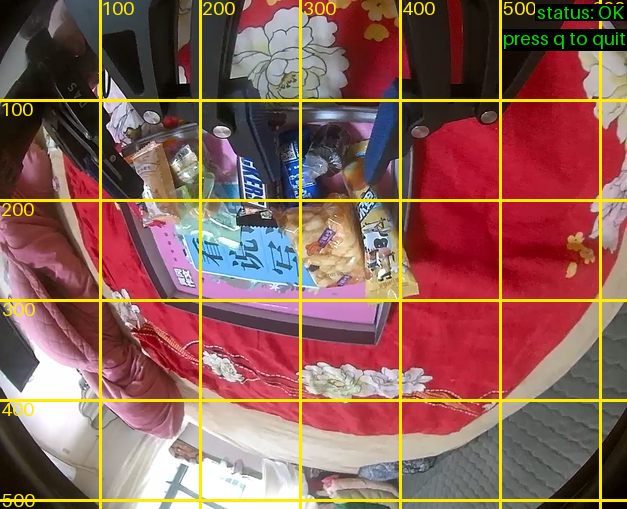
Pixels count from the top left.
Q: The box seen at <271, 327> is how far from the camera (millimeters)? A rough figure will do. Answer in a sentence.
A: The estimated depth of the box seen at <271, 327> from the camera is 268 millimeters.
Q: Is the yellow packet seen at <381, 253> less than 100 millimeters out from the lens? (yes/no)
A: No.
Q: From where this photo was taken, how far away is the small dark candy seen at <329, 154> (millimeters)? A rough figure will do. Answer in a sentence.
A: Judging by eye, the small dark candy seen at <329, 154> is 144 millimeters from the camera.
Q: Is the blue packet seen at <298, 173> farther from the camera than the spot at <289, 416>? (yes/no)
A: No.
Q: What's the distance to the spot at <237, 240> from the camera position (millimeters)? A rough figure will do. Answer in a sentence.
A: The distance between the lens and the spot at <237, 240> is 237 millimeters.
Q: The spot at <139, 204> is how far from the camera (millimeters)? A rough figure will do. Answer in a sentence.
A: The z-distance from the camera to the spot at <139, 204> is 217 millimeters.
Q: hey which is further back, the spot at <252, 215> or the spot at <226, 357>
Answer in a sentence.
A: Checking the spot at <252, 215> against the spot at <226, 357>, the farther from the camera turns out to be the spot at <226, 357>.
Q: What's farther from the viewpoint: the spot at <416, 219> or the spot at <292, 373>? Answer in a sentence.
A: For the spot at <416, 219> versus the spot at <292, 373>, the deeper object is the spot at <292, 373>.
